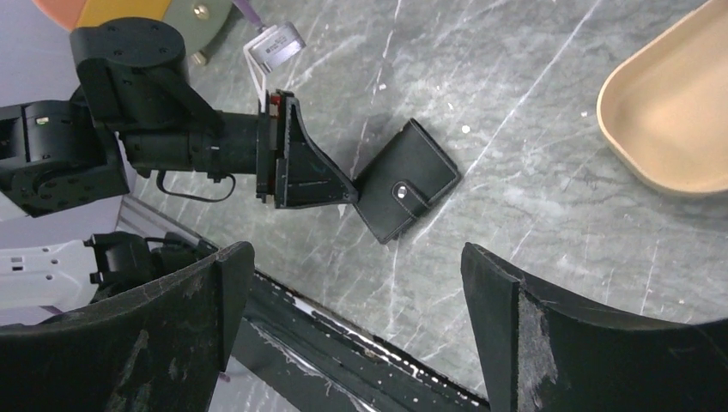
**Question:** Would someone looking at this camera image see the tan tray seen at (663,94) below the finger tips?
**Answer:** No.

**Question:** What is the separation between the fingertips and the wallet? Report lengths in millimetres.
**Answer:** 226 mm.

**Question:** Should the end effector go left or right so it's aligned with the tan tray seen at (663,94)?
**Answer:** Right.

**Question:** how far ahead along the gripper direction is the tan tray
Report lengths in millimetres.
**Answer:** 152 mm.

